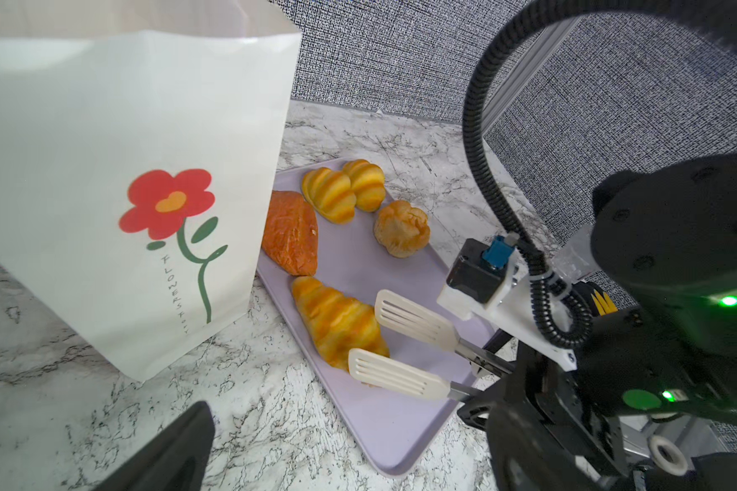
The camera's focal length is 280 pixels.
* **jaw alignment to the lilac tray at [392, 422]:** 5 cm to the right / 21 cm down
* **Euclidean distance to the golden striped croissant at [328, 192] from fingertips:** 34 cm
* **distance, fingertips to the white paper bag at [111, 120]:** 11 cm
* **gripper advance needed to reach the lilac tray at [392, 422]:** 14 cm
